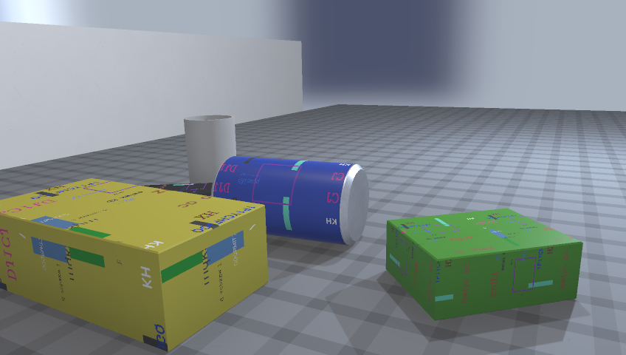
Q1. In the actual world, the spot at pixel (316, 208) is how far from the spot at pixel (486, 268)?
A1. ~13 centimetres

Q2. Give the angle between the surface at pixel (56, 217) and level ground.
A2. ~0 degrees

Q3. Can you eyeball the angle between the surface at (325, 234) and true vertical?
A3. ~32 degrees

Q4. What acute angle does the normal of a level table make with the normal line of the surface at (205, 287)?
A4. ~90 degrees

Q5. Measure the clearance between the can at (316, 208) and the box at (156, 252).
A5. ~5 centimetres

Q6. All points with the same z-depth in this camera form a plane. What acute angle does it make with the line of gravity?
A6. ~13 degrees

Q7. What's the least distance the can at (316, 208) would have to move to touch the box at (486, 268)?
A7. ~4 centimetres

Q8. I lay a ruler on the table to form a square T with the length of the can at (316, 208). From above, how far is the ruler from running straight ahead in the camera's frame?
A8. ~23 degrees

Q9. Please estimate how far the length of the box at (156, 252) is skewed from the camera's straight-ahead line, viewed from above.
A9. ~60 degrees

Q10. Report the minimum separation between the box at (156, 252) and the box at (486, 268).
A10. ~8 centimetres

